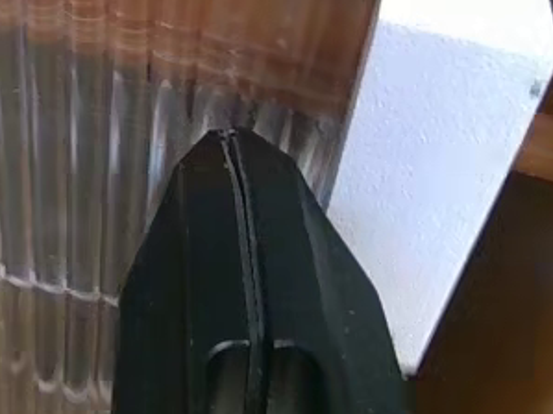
What's the depth of pixel 49,36 in this frame?
a: 17 cm
b: 10 cm

b

What's the depth of pixel 400,291 in this frame?
a: 19 cm
b: 10 cm

b

What's the depth of pixel 304,87 in this frame?
a: 28 cm
b: 10 cm
c: 14 cm
d: 20 cm

b

What's the depth of pixel 213,280 in this frame?
a: 8 cm
b: 5 cm

a

What's the depth of pixel 317,48 in this frame?
a: 10 cm
b: 15 cm

a

